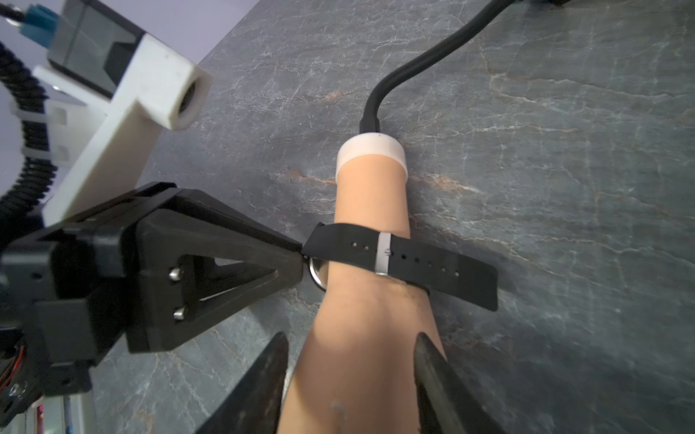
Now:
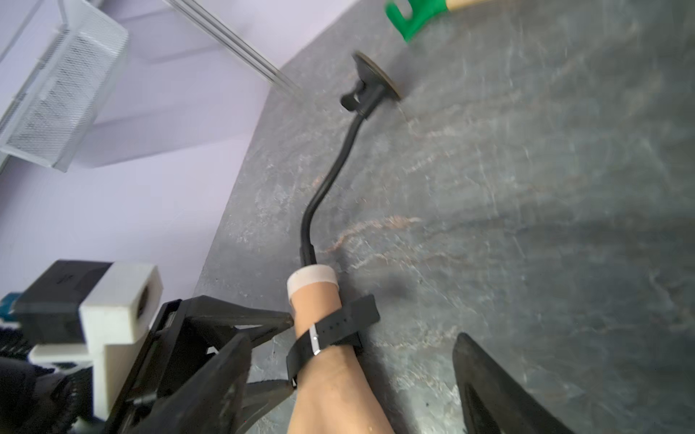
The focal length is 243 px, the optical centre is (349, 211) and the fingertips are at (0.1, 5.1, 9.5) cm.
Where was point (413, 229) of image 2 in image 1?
[466, 199]
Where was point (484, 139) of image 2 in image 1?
[599, 131]
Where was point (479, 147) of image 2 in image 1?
[590, 138]
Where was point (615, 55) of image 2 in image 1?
out of view
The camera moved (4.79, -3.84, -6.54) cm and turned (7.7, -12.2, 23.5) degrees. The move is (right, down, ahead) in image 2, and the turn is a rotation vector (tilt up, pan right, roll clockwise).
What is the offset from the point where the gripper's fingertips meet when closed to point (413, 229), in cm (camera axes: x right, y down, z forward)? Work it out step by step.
Match in image 1: (466, 199)
Lens distortion: small
Without the rotation = (466, 199) rotated by (-7.7, 12.2, -23.5) degrees = (525, 169)
Parallax in x = 525 - 413 = 112 px
Pixels from centre = 525 - 349 = 176 px
Depth = (focal length * move right - pixels from centre * move ahead) / parallax = (243 * 4.79 - 176 * (-6.54)) / 112 = (1163.97 - (-1151.04)) / 112 = 2315.01 / 112 = 20.7 cm
Right of the camera = (x - centre x) * depth / focal length = (413 - 349) * 20.7 / 243 = 5.5 cm
Down from the camera = (y - centre y) * depth / focal length = (229 - 211) * 20.7 / 243 = 1.5 cm
From the fingertips = (right, down, depth) - fingertips = (5.5, 1.5, 20.7) - (0.1, 5.1, 9.5) = (5.4, -3.6, 11.2) cm
Between the fingers? no
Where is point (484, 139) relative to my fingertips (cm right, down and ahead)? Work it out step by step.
Match in image 1: (599, 131)
Lens distortion: small
Without the rotation = (599, 131) rotated by (-7.7, 12.2, -23.5) degrees = (645, 28)
Parallax in x = 645 - 484 = 161 px
Pixels from centre = 645 - 349 = 296 px
Depth = (focal length * move right - pixels from centre * move ahead) / parallax = (243 * 4.79 - 296 * (-6.54)) / 161 = (1163.97 - (-1935.84)) / 161 = 3099.81 / 161 = 19.3 cm
Right of the camera ~ 10.7 cm
Down from the camera ~ -5.3 cm
From the fingertips = (right, down, depth) - fingertips = (10.7, -5.3, 19.3) - (0.1, 5.1, 9.5) = (10.6, -10.4, 9.8) cm
Between the fingers? no
